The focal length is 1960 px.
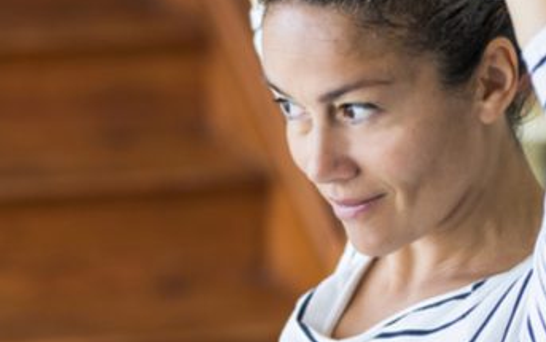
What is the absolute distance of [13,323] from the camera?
9.90ft

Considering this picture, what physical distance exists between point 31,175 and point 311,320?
166cm

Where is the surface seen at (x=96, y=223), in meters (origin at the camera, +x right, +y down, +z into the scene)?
(-0.29, 0.09, 3.17)

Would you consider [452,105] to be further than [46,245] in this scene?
No

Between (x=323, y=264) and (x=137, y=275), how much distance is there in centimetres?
38

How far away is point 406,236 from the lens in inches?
55.5

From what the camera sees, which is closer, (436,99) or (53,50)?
(436,99)

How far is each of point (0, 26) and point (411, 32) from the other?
2076 mm

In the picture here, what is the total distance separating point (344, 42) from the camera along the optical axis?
1.38 metres

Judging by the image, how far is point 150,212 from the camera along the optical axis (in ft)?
10.5

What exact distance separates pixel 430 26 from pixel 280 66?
11 cm

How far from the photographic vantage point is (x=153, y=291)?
316 cm

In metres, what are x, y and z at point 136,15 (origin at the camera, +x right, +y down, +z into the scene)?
(-0.24, -0.28, 3.47)

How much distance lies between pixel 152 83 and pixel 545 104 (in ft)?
7.27

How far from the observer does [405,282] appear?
152cm

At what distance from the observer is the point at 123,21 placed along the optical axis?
3.40 meters

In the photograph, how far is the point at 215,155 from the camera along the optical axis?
3.29m

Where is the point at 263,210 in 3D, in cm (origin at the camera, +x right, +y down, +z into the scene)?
(-2, 7, 321)

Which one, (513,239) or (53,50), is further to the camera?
(53,50)

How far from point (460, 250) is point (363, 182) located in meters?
0.13

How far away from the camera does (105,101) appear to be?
3.37m
